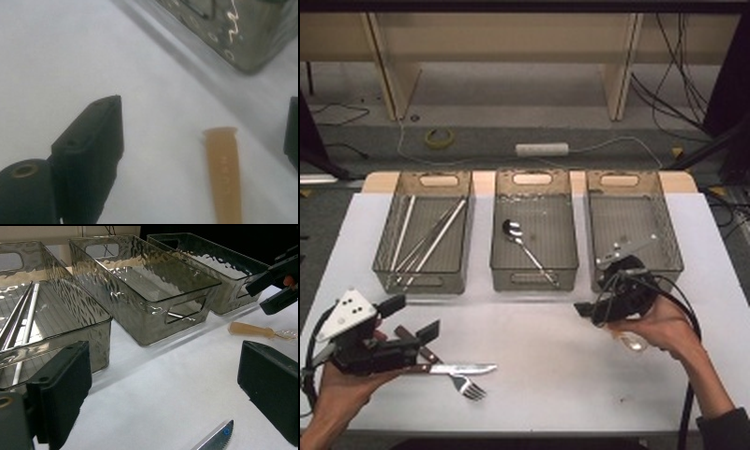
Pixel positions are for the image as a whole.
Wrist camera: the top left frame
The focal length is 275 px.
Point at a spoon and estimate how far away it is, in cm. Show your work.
Position in the image: (224, 182)
Edge pixels: (210, 188), (240, 185)
Span in the image = sqrt((240 - 210)^2 + (188 - 185)^2) = 30 px
True span: about 1.7 cm
Depth = focal length * true span / span in the image = 275 * 1.7 / 30 = 15.6 cm
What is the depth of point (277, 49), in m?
0.173
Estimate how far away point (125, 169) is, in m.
0.169
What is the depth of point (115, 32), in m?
0.206
